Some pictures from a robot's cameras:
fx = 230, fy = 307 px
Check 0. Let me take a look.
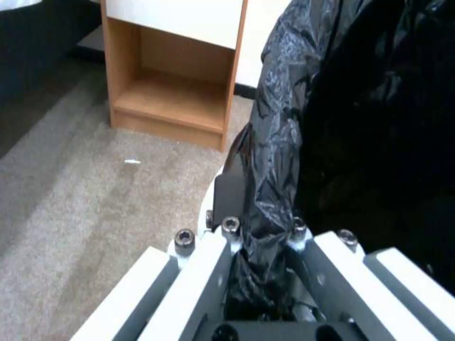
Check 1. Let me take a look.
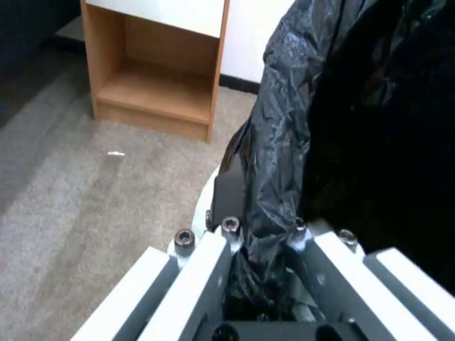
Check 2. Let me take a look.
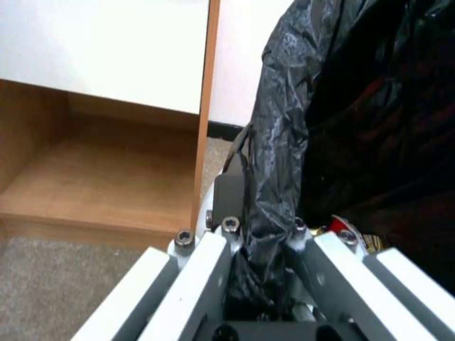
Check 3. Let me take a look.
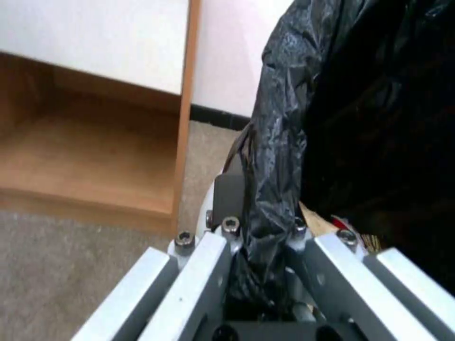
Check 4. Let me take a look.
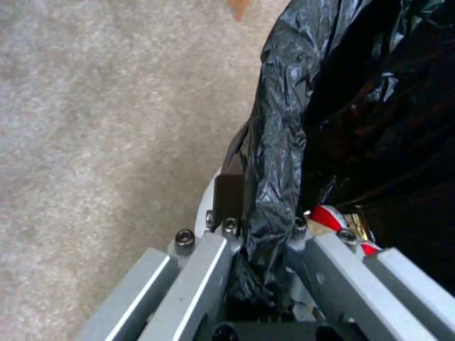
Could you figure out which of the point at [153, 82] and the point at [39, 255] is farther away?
the point at [153, 82]
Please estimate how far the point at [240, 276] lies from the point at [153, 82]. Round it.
32 cm
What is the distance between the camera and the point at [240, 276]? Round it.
9 cm
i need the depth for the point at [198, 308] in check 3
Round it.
7 cm
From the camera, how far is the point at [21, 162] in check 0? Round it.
62 cm
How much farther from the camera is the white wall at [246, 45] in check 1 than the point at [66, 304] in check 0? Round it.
61 cm
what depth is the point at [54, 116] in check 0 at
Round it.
76 cm
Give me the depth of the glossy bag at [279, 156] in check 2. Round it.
9 cm
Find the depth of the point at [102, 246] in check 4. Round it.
31 cm
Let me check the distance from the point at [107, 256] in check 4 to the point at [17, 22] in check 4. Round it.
25 cm
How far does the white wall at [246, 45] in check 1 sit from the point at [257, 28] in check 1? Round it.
7 cm
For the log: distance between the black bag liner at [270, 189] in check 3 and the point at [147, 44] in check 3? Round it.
28 cm
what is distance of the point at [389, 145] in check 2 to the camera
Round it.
18 cm
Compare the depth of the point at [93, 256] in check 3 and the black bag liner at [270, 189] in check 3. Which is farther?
the point at [93, 256] in check 3
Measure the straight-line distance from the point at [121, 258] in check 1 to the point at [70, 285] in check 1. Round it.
10 cm
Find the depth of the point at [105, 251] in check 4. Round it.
31 cm
